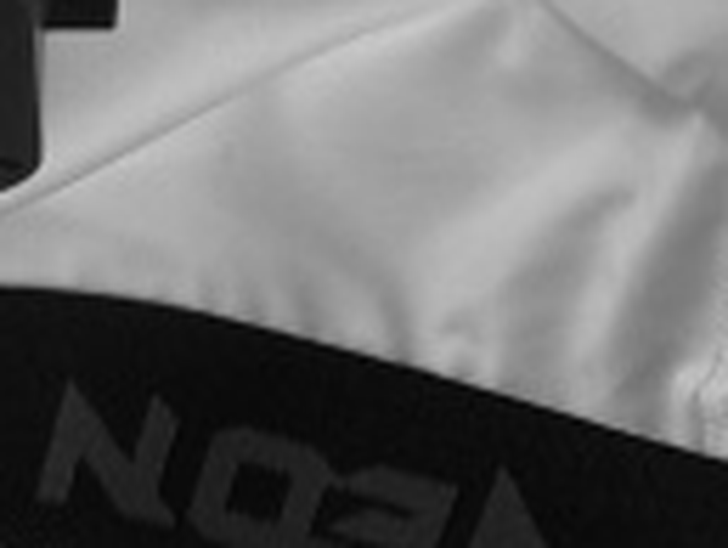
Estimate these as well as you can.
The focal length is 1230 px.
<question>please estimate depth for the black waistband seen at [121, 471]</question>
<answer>0.128 metres</answer>
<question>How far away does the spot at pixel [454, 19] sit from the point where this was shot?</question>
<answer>0.138 metres</answer>
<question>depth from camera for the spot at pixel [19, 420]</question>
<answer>0.120 metres</answer>
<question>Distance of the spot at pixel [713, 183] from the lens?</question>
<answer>0.157 metres</answer>
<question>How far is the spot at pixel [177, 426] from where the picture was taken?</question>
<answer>0.129 metres</answer>
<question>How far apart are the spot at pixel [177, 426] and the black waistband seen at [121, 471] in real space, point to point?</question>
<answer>0.008 metres</answer>
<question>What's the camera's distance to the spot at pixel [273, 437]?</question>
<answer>0.133 metres</answer>
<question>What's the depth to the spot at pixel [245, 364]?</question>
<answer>0.130 metres</answer>
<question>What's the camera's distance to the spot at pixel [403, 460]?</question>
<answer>0.138 metres</answer>
